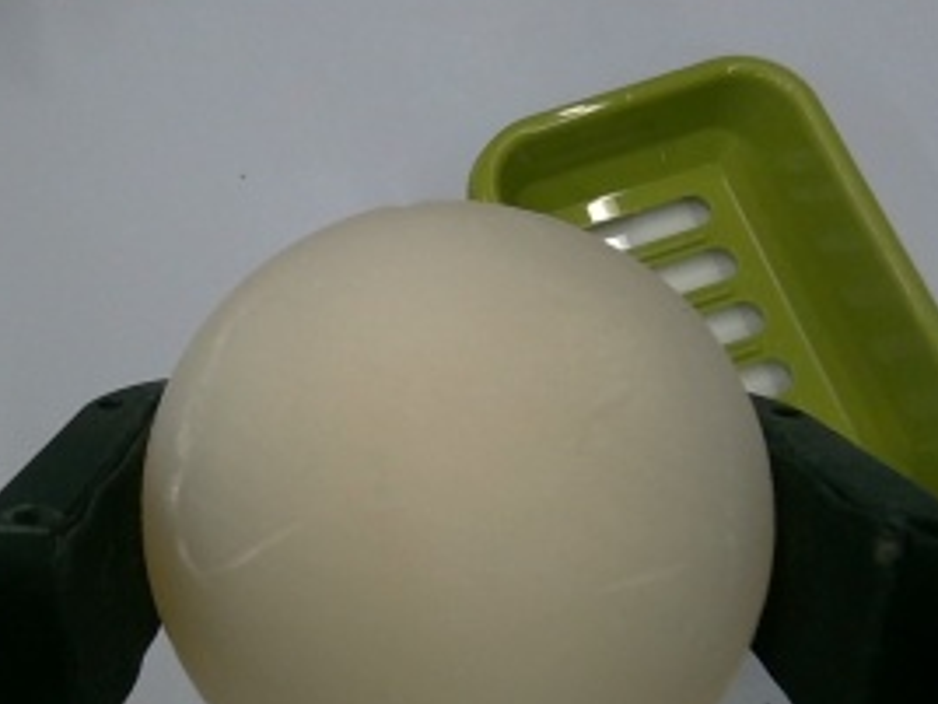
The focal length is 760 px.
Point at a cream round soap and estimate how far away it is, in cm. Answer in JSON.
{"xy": [460, 488], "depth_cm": 7.0}
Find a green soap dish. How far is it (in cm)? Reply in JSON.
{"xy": [691, 166], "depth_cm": 21.9}
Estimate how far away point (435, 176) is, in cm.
24.2
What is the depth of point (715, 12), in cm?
24.8
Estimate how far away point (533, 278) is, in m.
0.074
